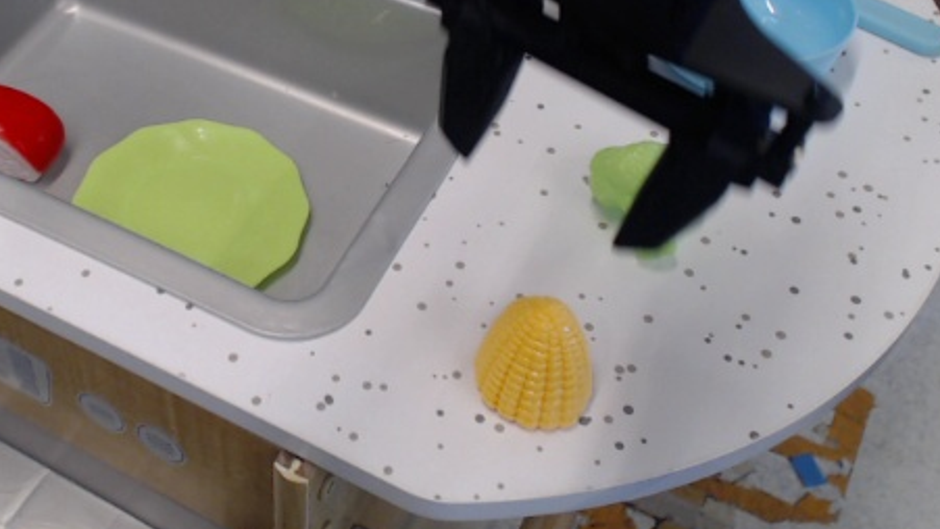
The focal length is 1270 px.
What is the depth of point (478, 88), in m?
0.332
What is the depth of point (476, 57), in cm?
32.5
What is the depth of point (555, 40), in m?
0.321
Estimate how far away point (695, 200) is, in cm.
31.5
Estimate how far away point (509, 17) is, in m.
0.324
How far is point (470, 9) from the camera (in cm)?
31.9
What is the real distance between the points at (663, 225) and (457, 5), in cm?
7.8
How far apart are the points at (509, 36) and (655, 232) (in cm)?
6.5
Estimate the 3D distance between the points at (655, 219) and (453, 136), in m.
0.058
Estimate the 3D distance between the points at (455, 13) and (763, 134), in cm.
8.2
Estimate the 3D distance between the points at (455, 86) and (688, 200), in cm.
6.6
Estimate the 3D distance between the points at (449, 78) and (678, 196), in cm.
6.5
